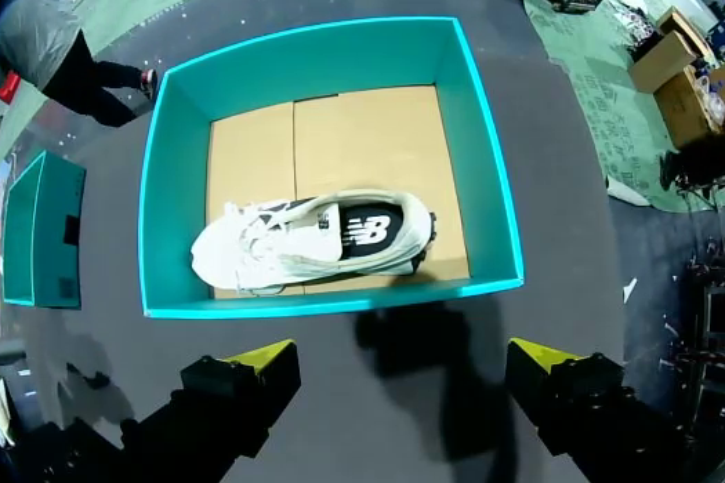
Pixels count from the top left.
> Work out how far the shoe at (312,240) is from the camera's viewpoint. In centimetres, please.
26.9 centimetres
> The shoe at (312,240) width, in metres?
0.080 metres
